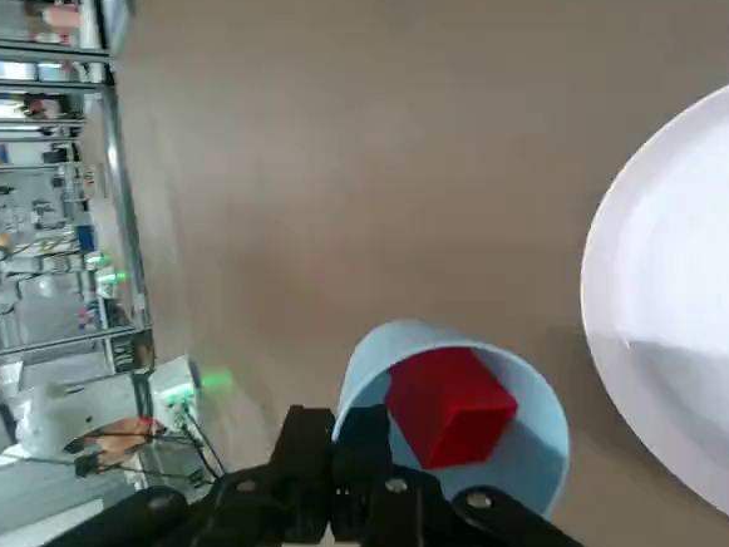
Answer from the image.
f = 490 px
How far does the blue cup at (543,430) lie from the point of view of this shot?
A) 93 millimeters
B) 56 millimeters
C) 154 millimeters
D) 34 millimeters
C) 154 millimeters

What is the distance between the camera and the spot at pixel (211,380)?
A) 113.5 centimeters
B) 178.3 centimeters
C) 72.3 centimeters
A) 113.5 centimeters

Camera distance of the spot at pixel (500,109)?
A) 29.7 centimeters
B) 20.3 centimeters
A) 29.7 centimeters

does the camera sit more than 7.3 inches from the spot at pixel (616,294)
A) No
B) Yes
B) Yes

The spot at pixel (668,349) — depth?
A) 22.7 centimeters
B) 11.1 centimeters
A) 22.7 centimeters

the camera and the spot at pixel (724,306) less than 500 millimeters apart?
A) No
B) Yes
B) Yes

